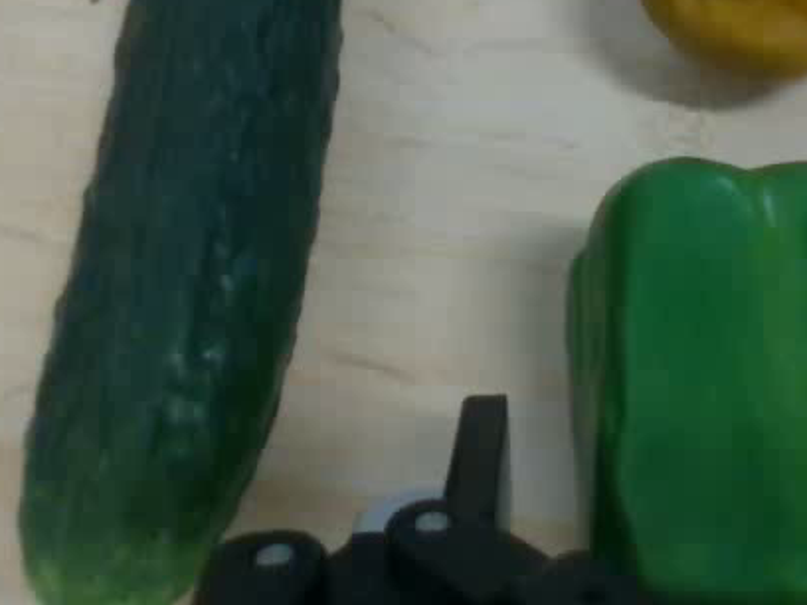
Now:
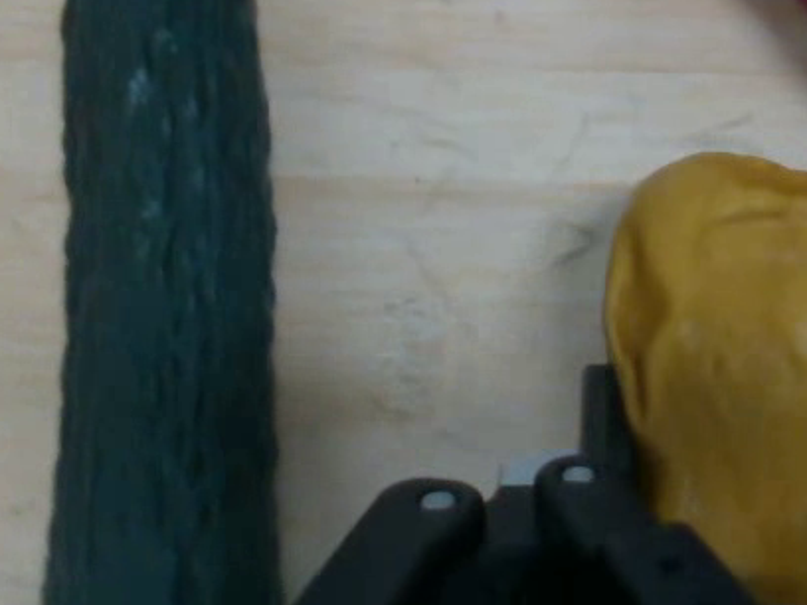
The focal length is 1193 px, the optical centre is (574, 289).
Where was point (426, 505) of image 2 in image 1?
on the gripper
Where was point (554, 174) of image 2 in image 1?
out of view
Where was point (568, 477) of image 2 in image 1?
on the gripper
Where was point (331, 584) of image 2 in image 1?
on the gripper
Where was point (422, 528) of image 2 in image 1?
on the gripper
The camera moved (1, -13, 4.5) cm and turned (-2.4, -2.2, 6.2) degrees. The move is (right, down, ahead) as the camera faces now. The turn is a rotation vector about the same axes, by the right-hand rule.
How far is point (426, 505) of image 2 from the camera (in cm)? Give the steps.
Same point in image 1: it moves with the camera, so can't triangulate
Estimated depth ≈ 14.0 cm
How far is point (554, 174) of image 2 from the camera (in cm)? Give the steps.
Same point in image 1: out of view, so can't triangulate
Estimated depth ≈ 21.3 cm
